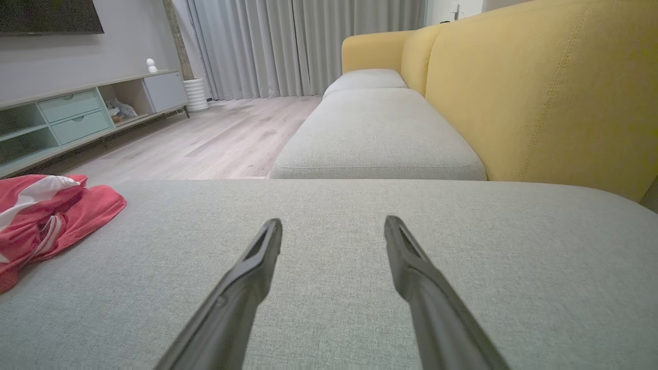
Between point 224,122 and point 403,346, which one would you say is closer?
point 403,346

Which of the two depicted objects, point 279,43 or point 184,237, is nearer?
point 184,237

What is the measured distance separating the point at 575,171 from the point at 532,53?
0.821ft

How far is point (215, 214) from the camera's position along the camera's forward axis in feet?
1.284

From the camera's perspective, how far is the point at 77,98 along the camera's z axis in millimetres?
1739

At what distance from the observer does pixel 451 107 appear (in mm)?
955

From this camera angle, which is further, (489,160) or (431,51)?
(431,51)

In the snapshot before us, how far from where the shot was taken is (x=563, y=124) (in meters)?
0.463

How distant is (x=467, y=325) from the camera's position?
0.211 feet

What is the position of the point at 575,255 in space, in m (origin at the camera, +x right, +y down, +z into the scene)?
(0.274, 0.054, 0.272)

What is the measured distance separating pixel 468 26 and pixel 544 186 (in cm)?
76.3

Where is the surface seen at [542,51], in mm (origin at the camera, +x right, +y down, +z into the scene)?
(407, -298, 464)

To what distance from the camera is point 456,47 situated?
0.940 meters

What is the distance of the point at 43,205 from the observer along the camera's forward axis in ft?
1.124

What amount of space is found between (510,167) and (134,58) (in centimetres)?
341.6

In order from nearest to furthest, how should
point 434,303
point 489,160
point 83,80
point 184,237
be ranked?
point 434,303, point 184,237, point 489,160, point 83,80

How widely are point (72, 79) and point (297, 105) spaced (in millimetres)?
2042

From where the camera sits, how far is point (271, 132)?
7.013 ft

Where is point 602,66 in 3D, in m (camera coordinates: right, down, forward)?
(0.462, -0.238, 0.400)

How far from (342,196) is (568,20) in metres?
0.509

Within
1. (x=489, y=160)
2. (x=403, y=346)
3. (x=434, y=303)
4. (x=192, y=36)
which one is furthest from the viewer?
(x=192, y=36)

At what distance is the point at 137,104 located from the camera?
238.3 cm

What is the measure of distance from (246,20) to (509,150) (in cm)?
383.4
